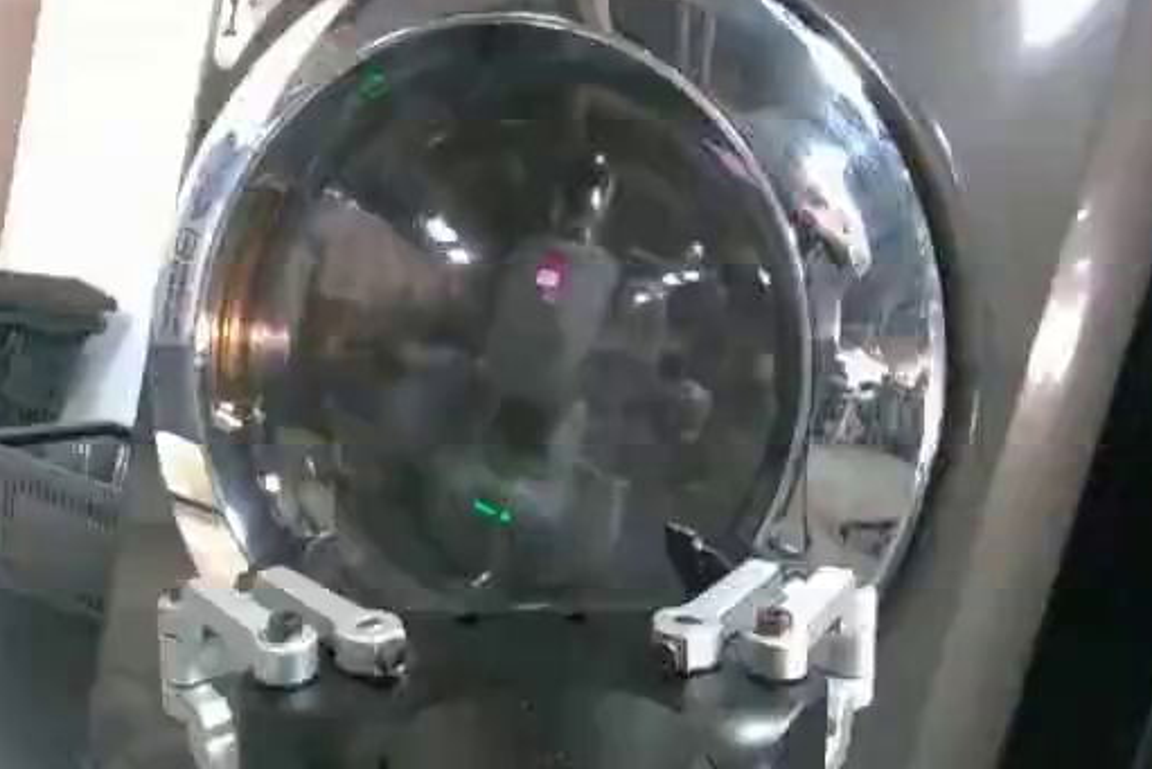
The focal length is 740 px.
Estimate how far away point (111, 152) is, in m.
1.807
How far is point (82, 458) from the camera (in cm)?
131.2
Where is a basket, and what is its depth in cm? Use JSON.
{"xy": [61, 517], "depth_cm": 109.5}
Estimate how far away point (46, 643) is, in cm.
100.1
